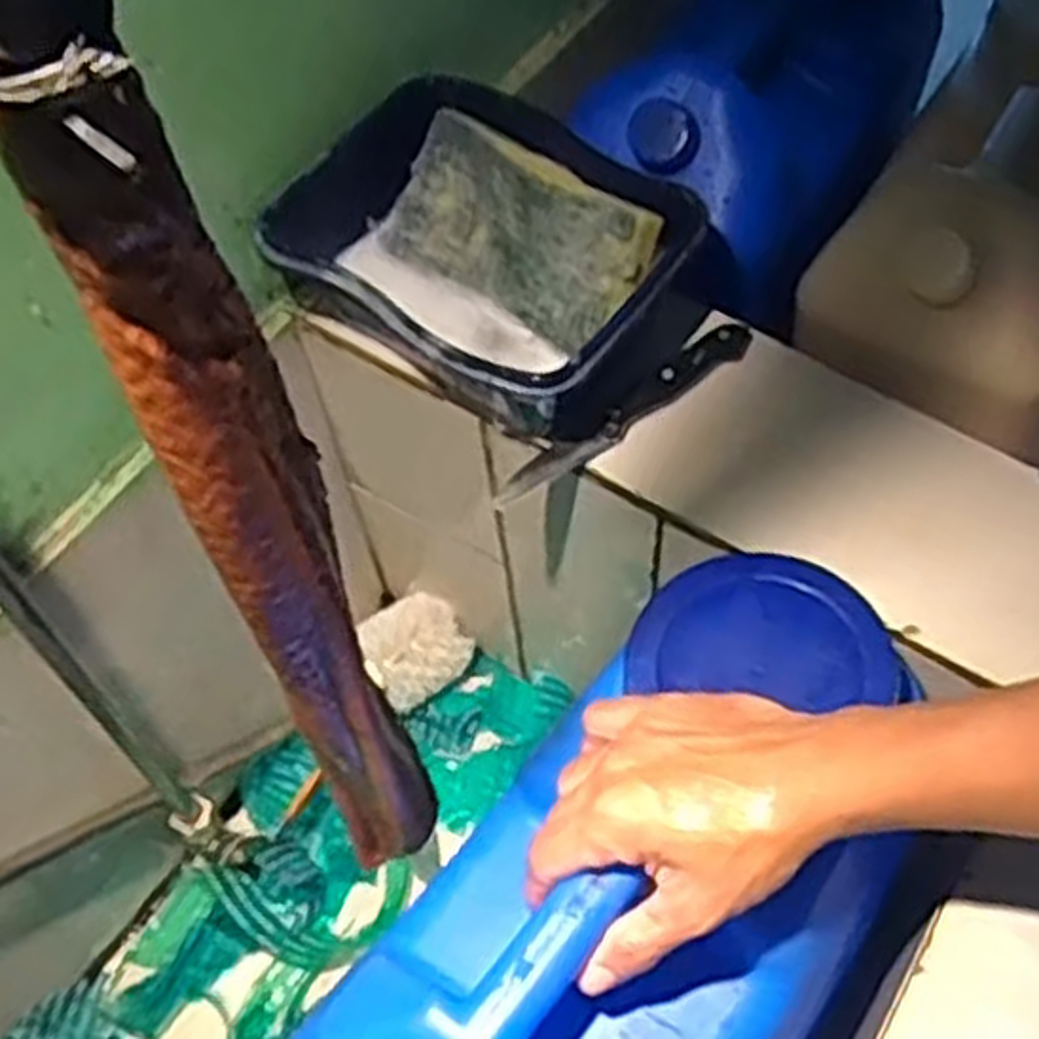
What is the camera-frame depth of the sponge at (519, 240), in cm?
70.9
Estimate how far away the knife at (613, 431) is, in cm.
70.4
